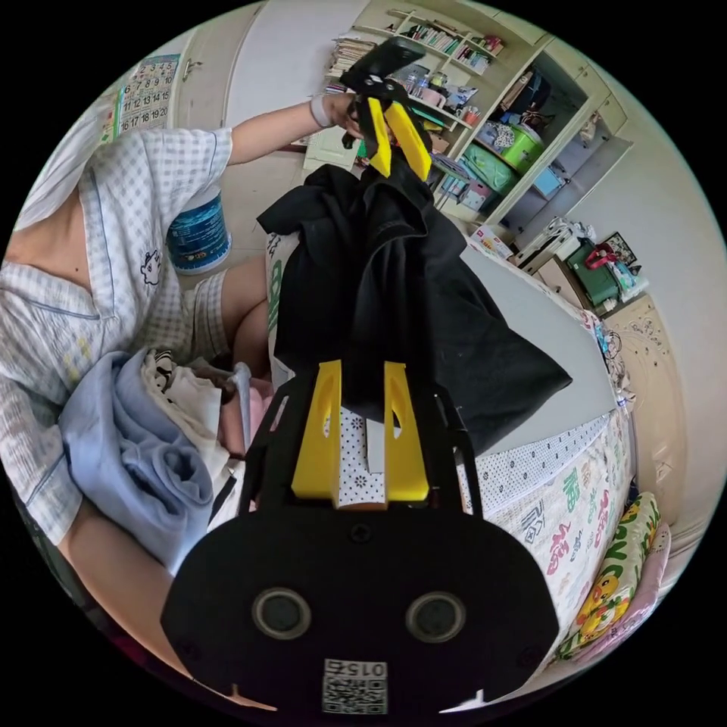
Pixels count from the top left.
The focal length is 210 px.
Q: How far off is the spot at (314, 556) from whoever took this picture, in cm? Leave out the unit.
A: 3.9
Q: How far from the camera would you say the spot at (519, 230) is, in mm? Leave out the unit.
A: 1916
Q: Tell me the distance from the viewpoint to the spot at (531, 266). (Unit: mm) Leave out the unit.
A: 1471
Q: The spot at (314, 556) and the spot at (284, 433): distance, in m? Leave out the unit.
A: 0.046
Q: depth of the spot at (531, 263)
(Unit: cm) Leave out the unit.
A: 147.1
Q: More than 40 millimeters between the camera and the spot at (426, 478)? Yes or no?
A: Yes.
